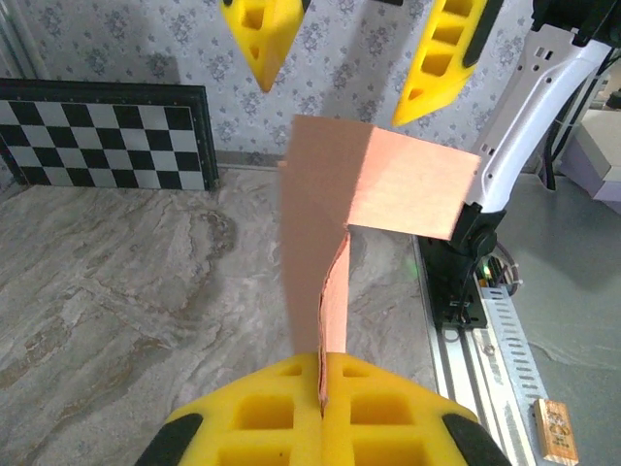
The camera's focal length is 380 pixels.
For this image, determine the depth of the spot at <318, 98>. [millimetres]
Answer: 737
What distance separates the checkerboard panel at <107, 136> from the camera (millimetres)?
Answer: 622
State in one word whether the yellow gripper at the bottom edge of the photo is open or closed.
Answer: Closed
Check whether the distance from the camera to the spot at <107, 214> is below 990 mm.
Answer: Yes.
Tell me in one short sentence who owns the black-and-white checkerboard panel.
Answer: I can't tell from the photo who owns the checkerboard panel.
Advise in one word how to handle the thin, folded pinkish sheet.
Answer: Gently
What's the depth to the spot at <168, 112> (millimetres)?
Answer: 594
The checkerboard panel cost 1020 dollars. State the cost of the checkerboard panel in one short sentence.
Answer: The checkerboard panel cost 1020 dollars.
